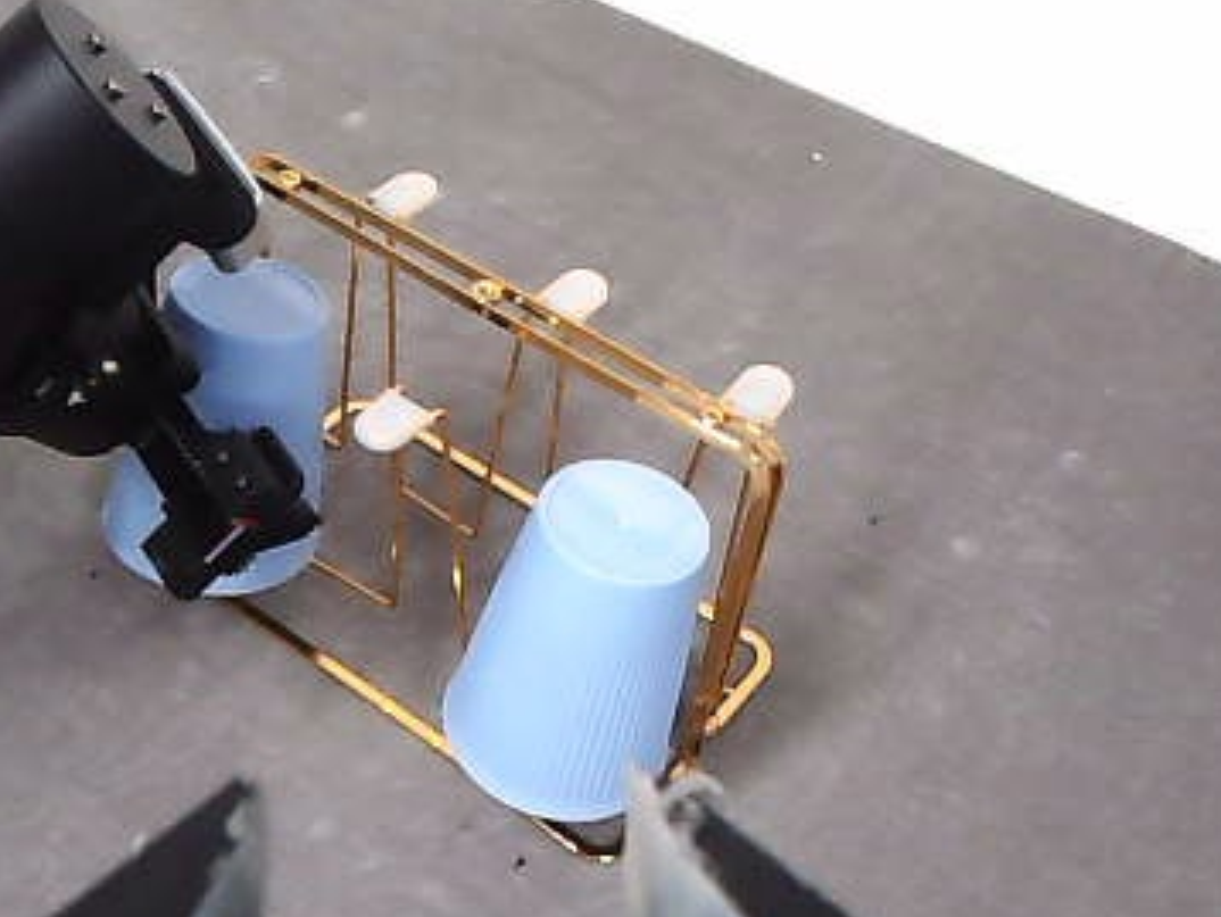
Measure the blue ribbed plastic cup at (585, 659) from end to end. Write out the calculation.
Actual span ~ 12.4 cm
Endpoints: (519, 809), (667, 479)
Span in pixels = sqrt((667 - 519)**2 + (809 - 479)**2) = 362 px
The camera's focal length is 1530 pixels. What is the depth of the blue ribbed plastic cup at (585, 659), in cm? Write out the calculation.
Depth = focal length * actual span / span in pixels = 1530 * 12.4 / 362 = 52.4 cm
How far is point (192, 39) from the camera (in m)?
0.877
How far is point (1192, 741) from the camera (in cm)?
61.0
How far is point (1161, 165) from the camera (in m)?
0.804
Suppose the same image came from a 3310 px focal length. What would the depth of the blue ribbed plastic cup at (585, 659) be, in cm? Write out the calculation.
Depth = focal length * actual span / span in pixels = 3310 * 12.4 / 362 = 113.4 cm
